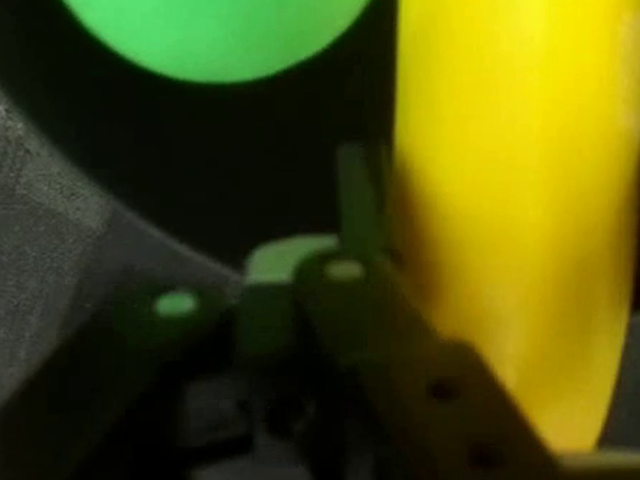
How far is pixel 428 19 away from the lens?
5.88 inches

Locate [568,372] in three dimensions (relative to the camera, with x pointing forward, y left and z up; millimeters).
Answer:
(162, -38, -20)

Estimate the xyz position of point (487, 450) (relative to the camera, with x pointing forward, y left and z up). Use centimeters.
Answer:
(9.2, -1.5, -1.8)

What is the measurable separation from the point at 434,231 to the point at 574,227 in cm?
2.1

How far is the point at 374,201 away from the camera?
15.3 centimetres

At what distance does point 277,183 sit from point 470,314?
0.149 ft

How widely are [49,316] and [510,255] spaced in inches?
48.61

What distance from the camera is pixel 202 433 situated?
121 mm

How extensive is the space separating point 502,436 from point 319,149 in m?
0.10

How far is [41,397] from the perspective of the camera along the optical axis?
10.8 cm

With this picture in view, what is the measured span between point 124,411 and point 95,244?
118.2 centimetres

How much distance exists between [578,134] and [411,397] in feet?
0.21

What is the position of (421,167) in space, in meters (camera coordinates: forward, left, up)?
(0.155, -0.015, 0.011)

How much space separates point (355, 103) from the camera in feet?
0.64

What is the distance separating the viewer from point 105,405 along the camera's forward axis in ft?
0.35

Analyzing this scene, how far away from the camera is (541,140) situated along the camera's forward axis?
0.15 meters

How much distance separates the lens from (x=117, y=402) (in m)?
0.11

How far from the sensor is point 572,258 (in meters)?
0.16
